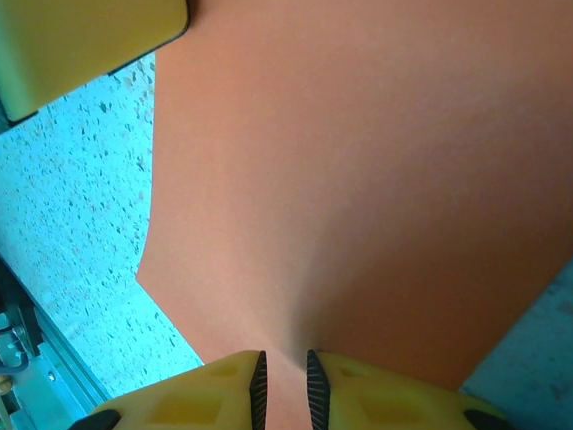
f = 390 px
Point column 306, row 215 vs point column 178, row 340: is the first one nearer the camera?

Yes.

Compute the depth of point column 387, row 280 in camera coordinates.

About 71 mm.

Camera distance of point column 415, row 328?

Maybe 70 mm.

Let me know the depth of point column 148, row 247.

Roughly 135 mm.

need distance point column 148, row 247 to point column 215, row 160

Around 57 mm.

